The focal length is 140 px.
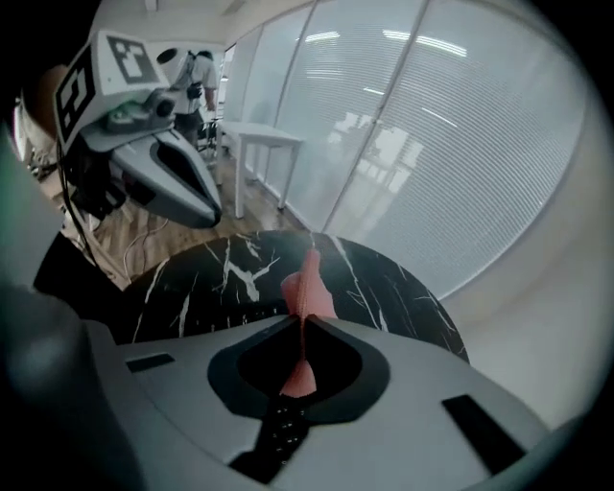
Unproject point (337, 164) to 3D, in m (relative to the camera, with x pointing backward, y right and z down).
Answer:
(-1.032, 0.241, -0.611)

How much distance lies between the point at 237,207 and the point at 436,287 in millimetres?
1673

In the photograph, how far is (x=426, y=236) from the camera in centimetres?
74.7

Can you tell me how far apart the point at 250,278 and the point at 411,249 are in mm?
1003

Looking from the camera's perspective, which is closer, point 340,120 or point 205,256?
point 205,256

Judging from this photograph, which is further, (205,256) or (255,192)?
(255,192)

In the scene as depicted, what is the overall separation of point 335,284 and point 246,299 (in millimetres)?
154

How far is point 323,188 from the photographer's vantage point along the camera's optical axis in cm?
120.1

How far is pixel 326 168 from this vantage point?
111.0cm

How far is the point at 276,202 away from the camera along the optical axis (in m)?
1.64

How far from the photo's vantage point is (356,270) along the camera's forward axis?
296 millimetres

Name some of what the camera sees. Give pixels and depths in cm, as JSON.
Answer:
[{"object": "cloth", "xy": [305, 283], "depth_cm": 11.4}]

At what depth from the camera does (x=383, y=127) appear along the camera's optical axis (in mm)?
702

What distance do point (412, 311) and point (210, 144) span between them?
315.6 cm

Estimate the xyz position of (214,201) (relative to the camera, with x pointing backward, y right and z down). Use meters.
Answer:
(-0.121, -0.086, -0.039)

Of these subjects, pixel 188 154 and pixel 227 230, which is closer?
pixel 188 154

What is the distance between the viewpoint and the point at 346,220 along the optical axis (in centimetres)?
114.5

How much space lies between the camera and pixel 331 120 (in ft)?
2.99
